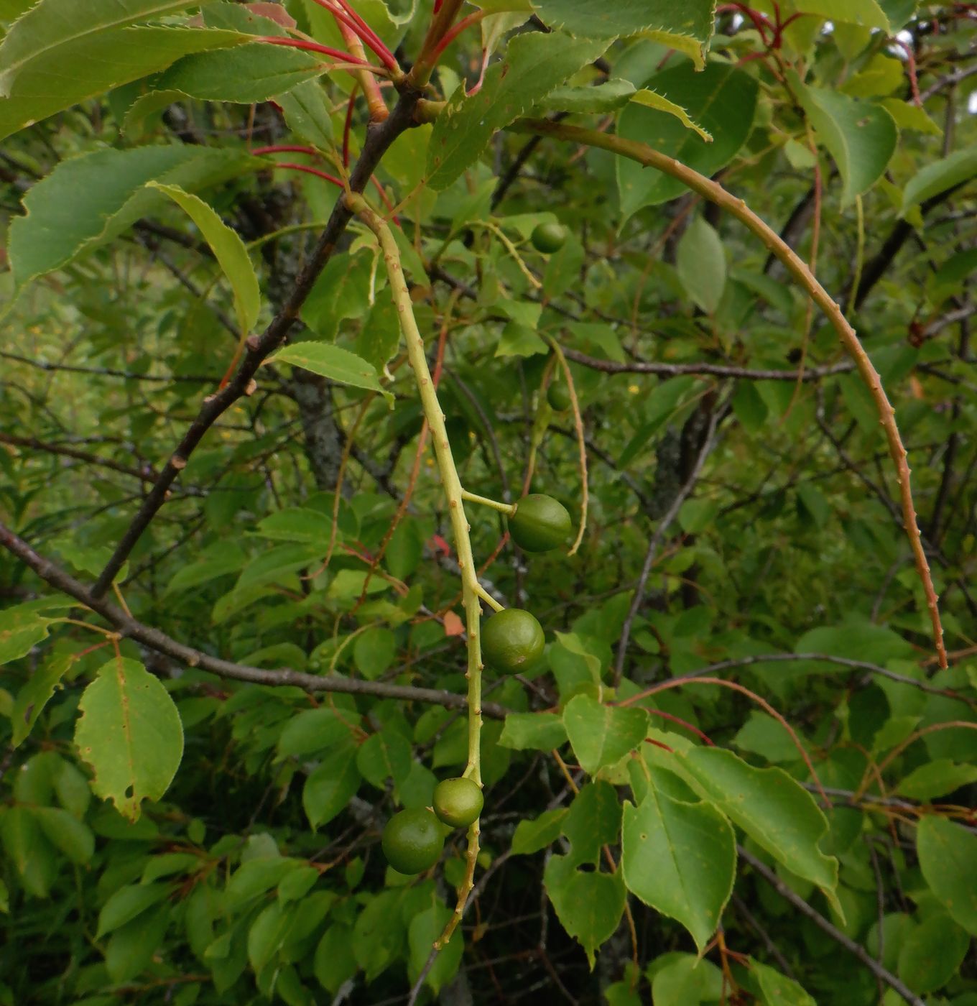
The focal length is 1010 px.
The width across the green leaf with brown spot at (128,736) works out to 19 mm.
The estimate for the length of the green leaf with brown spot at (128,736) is 28 mm.
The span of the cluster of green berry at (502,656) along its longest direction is 56 mm.
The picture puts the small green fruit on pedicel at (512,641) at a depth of 134 mm.
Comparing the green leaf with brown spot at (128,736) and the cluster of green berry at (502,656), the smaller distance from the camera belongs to the cluster of green berry.
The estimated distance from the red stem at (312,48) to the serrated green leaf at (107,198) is 40 mm.
